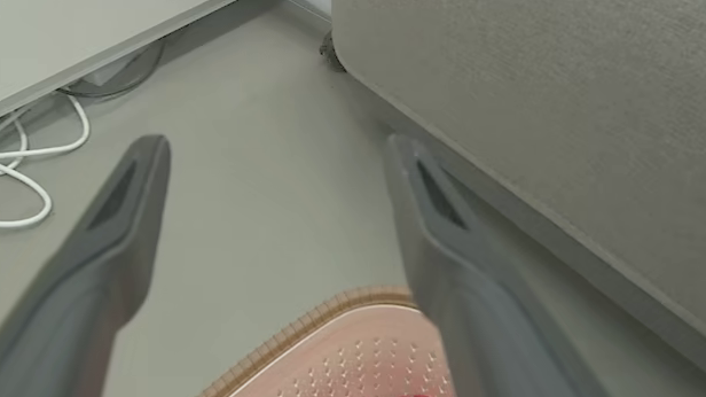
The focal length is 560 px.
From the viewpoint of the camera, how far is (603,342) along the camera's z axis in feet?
1.72

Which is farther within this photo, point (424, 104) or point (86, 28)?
point (86, 28)

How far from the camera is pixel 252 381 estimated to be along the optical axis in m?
0.36

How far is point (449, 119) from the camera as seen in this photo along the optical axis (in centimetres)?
48.0

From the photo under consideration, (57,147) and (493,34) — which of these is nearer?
(493,34)

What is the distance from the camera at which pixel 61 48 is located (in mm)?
621

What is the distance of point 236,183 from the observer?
64.0 centimetres

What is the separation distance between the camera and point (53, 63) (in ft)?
2.06

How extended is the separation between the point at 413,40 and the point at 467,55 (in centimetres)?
5.8

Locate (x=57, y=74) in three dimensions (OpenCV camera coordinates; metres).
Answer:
(-0.361, -0.150, 0.641)

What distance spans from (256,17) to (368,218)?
40.7 centimetres

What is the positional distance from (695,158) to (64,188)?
0.61m

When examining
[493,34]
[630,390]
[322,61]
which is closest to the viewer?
[493,34]

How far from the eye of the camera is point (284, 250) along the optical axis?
587mm

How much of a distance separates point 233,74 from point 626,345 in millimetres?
546

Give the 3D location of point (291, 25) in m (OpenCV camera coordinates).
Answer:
(-0.090, -0.260, 0.815)

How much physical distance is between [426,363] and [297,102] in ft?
1.32

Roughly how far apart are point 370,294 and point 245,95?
432 mm

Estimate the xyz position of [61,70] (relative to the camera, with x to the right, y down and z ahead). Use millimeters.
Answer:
(-356, -154, 639)

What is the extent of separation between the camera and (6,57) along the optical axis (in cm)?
58.4

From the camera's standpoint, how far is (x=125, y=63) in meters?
0.75

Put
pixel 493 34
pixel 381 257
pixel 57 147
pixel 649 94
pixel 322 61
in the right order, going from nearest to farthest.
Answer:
pixel 649 94, pixel 493 34, pixel 381 257, pixel 57 147, pixel 322 61

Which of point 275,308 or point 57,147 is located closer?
point 275,308
